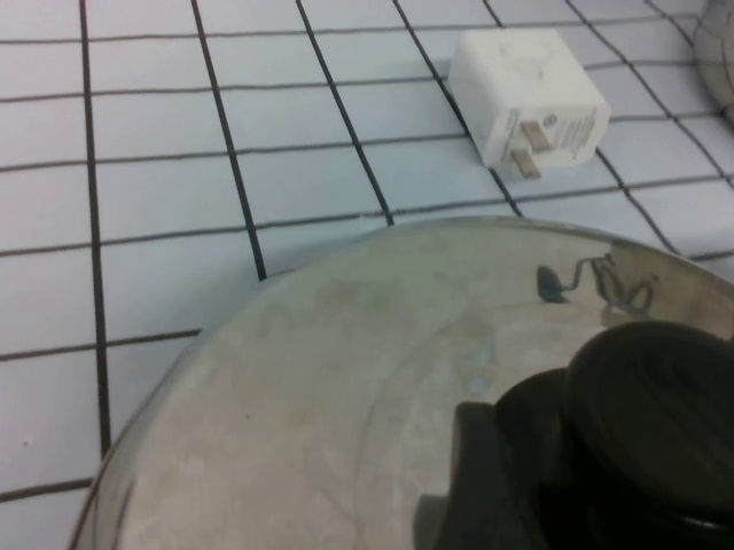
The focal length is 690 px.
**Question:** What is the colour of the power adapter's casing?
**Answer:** The casing is white.

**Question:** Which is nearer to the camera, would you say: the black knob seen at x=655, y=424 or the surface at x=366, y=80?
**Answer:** black knob seen at x=655, y=424

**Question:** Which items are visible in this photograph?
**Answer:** A metallic lid with a knob, a plug-in power adapter, and part of a rounded object are visible on a grid-patterned surface.

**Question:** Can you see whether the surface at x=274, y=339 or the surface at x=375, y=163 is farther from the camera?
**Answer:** surface at x=375, y=163

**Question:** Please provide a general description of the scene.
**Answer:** A round, metallic lid with a knob and a leaf-like decoration occupies the foreground. Behind it, a small power adapter with two metal prongs rests on a surface marked with a grid of dark lines. Part of a rounded object is visible at the upper right edge.

